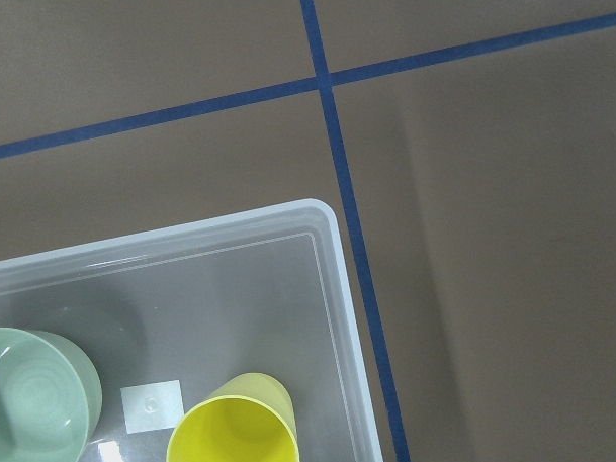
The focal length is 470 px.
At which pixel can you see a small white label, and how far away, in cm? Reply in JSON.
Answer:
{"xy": [151, 406], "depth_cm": 35.1}

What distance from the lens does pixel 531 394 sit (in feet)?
1.131

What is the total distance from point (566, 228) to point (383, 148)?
149 mm

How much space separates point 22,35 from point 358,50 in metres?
0.254

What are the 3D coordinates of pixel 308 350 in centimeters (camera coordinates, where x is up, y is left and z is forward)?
(-8.9, 0.0, 34.8)

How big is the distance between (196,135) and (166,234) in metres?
0.129

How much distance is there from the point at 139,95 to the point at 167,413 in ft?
0.786

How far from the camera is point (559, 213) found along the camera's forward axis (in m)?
0.346

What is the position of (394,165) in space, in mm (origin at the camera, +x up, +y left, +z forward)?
(49, -65, 350)

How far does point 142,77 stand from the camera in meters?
0.356

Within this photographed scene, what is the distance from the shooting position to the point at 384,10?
352mm

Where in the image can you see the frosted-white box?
(335, 294)

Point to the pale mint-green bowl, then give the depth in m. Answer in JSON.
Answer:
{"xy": [36, 402], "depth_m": 0.353}

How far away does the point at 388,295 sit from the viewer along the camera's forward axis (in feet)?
1.144

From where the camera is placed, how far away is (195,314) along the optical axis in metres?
0.351

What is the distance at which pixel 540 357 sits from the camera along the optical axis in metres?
0.345

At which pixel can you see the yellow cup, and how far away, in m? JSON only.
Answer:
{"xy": [234, 439], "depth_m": 0.336}

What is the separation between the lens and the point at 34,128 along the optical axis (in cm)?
35.8
